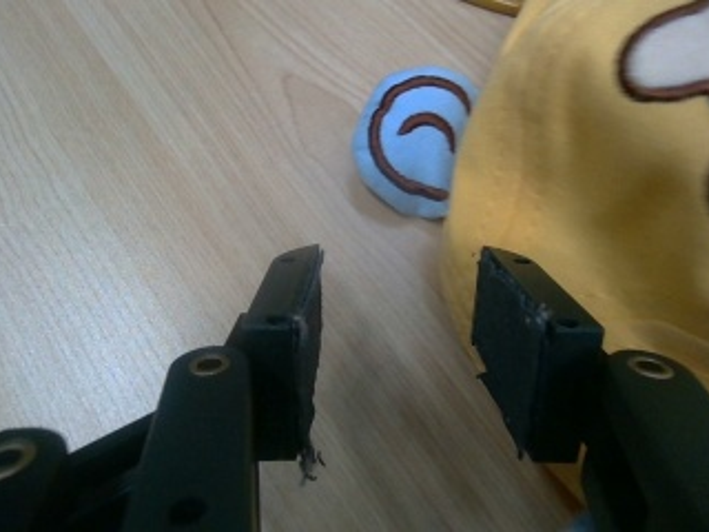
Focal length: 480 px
Between the soft yellow cloth cap at (648,189) and the surface at (537,446), the one lying at greater depth is the soft yellow cloth cap at (648,189).
Measured point to point, the surface at (537,140) and the surface at (490,488) are 92 millimeters apart.
The distance separating the soft yellow cloth cap at (648,189) and the surface at (322,406) is roughly 104 millimeters.
The camera's distance to the surface at (490,488) comes out to 114 millimeters.
Going straight from the surface at (127,313) to the surface at (537,446) covers 105 millimeters.
The depth of the surface at (127,313) is 128 millimeters.
Seen from the camera, the surface at (65,67) lies at a depth of 162 millimeters.
The distance from the camera to the surface at (322,406) is 121 millimeters.
